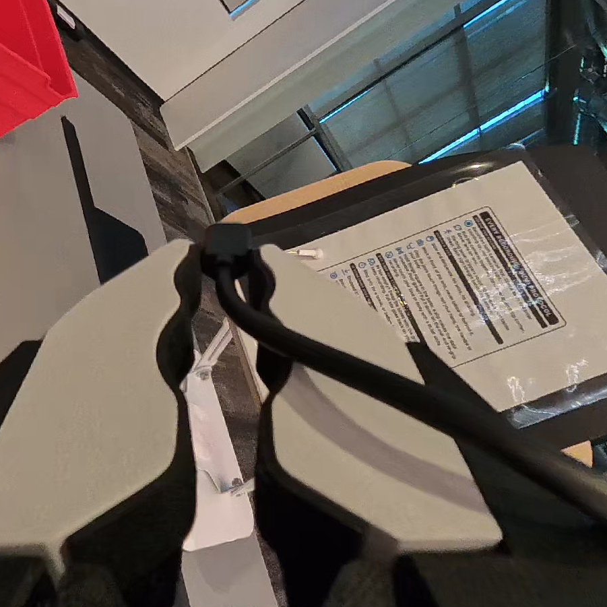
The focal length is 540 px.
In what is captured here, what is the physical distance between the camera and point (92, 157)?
0.674 meters

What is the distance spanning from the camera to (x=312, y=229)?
53.5 cm

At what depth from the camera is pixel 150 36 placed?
10.280 feet

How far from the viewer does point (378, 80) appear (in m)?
4.461

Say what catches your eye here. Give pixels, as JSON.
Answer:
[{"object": "black cable plug", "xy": [227, 240]}]

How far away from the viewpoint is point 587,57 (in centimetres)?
412.1

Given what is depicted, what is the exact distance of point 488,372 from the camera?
472mm

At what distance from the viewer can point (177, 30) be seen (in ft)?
10.447

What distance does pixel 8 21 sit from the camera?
506 mm
